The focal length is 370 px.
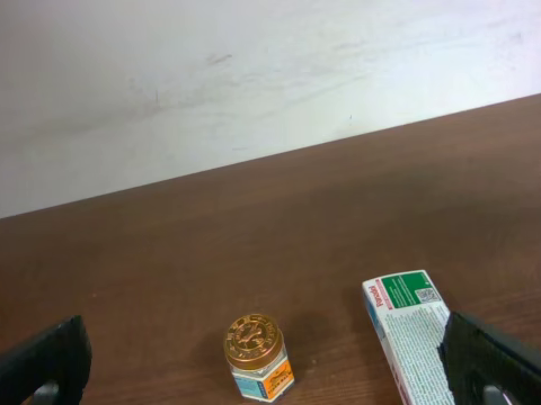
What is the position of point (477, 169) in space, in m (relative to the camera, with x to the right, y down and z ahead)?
(0.258, -0.041, 0.454)

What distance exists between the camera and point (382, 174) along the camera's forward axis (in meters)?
0.496

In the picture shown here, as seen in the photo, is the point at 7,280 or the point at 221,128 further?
the point at 221,128

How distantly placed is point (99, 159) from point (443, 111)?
59.3 cm

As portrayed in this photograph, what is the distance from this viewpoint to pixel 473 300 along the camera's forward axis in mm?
292

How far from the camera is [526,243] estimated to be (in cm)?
33.1

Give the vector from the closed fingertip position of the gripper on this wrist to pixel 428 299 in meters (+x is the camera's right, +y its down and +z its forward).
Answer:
(0.117, 0.037, 0.170)

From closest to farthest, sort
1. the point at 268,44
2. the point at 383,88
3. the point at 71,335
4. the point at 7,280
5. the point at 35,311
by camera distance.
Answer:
the point at 71,335 → the point at 35,311 → the point at 7,280 → the point at 268,44 → the point at 383,88

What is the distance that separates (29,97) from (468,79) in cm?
70.2

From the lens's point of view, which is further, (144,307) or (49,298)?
(49,298)

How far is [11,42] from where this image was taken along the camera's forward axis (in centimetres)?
53.2

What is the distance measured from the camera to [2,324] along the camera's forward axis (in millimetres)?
398

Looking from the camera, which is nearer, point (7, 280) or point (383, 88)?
point (7, 280)

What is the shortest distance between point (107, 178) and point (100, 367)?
0.404m

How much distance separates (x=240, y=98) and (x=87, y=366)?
0.538m

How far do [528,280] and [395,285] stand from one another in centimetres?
11.4

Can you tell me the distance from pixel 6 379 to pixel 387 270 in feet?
1.043

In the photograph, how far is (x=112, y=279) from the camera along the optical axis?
0.425 m

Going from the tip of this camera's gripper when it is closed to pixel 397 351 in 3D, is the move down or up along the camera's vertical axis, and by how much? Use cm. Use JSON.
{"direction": "down", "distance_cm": 6.4}

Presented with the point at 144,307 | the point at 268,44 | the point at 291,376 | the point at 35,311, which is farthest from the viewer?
the point at 268,44

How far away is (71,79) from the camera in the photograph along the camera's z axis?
0.561m

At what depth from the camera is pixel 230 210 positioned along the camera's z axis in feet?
1.646

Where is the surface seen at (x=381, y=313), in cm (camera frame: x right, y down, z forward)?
(8.1, 8.1, 26.5)

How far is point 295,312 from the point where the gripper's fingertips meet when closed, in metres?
0.236

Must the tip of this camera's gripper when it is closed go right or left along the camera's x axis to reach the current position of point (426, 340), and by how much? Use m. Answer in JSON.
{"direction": "right", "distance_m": 0.104}

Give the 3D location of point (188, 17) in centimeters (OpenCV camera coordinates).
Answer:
(-11.8, -26.9, 52.8)

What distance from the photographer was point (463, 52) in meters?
0.571
